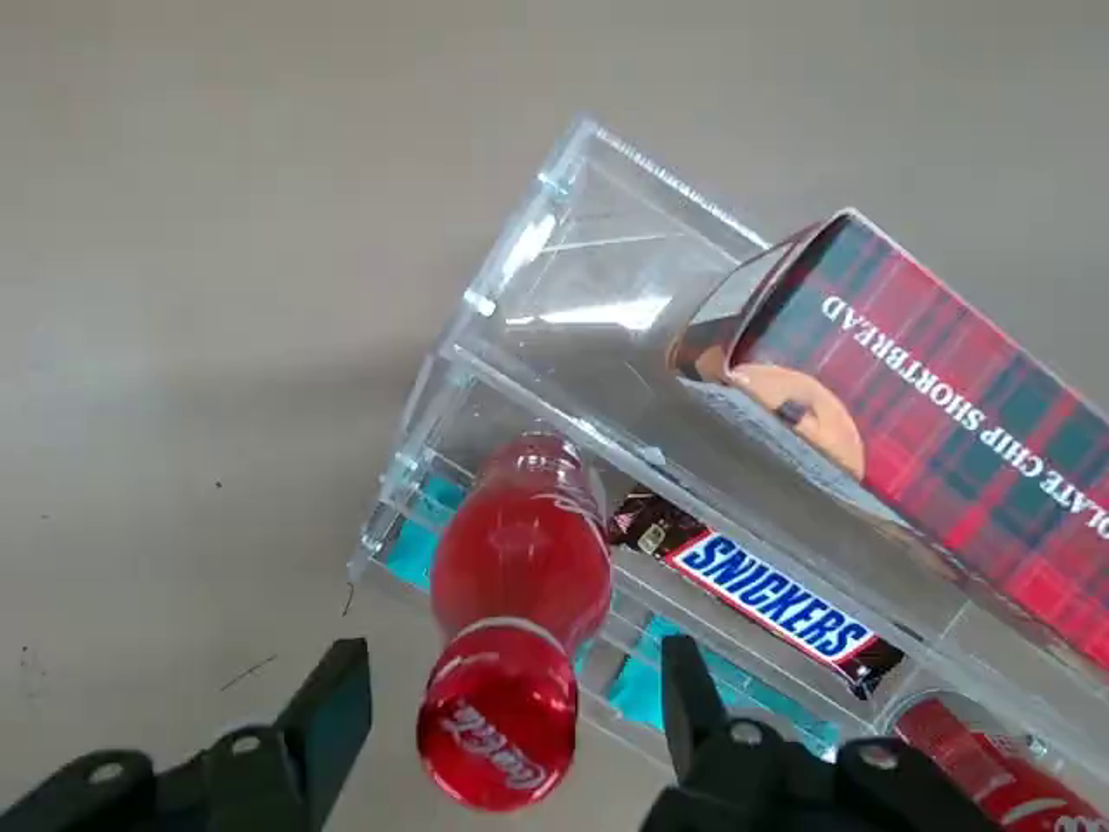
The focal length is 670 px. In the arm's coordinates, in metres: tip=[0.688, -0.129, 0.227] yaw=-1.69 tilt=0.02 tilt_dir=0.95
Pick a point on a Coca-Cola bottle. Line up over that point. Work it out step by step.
Coca-Cola bottle: pixel (506, 619)
Spot straight below the gripper: (519, 654)
Gap right in the image: about 0.000 m
Gap up in the image: about 0.019 m
Image right, in the arm's axes = (cos(yaw), sin(yaw)) = (cos(-1.69), sin(-1.69)) = (-0.119, -0.993)
Image up, in the arm's axes = (-sin(yaw), cos(yaw)) = (0.993, -0.119)
Move = gap right * image right + gap up * image up = 0.000 * (-0.119, -0.993) + 0.019 * (0.993, -0.119) = (0.019, -0.002) m
Target = tip + move = (0.688, -0.129) + (0.019, -0.002) = (0.707, -0.131) m
Distance to move = sqrt(0.019^2 + (-0.002)^2) = 0.019 m
Lined up before moving (within 0.02 m)? 0.019 < 0.02, so yes
